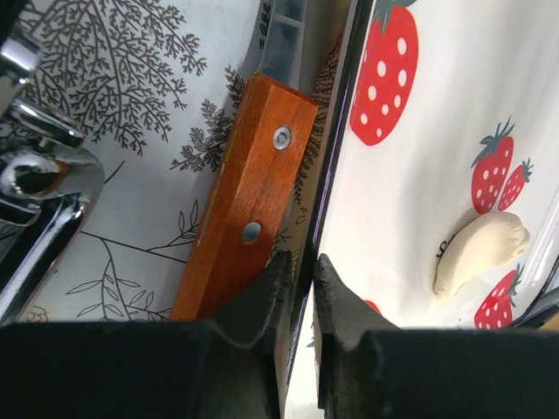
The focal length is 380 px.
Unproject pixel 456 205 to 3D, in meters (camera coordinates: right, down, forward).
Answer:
(0.108, -0.002, 0.221)

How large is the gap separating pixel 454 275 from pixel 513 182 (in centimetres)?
8.5

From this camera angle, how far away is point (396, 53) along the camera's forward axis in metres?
0.14

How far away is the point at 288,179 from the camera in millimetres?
122

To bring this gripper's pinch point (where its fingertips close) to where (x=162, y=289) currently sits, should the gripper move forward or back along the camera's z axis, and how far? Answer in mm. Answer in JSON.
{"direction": "back", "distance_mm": 24}

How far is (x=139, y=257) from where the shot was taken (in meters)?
0.12

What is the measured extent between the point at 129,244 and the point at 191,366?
0.09 metres

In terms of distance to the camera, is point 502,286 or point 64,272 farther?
point 502,286

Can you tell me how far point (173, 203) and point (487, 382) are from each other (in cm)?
10.0

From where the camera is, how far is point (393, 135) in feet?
0.54

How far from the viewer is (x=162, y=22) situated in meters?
0.10

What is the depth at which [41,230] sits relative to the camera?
9.0 centimetres

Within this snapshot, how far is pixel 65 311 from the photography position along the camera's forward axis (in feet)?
0.36

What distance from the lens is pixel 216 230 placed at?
11.5 cm

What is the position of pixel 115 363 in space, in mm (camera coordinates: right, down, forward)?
(-14, 13, 33)

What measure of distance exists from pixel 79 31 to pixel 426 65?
0.434ft

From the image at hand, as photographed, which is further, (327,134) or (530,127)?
(530,127)

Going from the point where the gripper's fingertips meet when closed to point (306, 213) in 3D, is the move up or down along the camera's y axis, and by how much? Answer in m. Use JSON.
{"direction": "up", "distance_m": 0.019}

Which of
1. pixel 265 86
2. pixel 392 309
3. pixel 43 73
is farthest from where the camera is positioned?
pixel 392 309

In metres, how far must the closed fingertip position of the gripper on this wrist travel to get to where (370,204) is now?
0.05

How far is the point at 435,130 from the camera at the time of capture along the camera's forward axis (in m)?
0.18

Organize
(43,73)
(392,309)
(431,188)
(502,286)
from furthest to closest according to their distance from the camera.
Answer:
(502,286)
(392,309)
(431,188)
(43,73)

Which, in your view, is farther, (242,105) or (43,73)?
(242,105)

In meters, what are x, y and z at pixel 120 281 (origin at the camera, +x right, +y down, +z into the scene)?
(-0.048, 0.022, 0.115)

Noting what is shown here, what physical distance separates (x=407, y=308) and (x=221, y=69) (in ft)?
0.63

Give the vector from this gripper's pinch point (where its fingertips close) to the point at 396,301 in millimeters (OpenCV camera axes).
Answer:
(63, 36, 74)
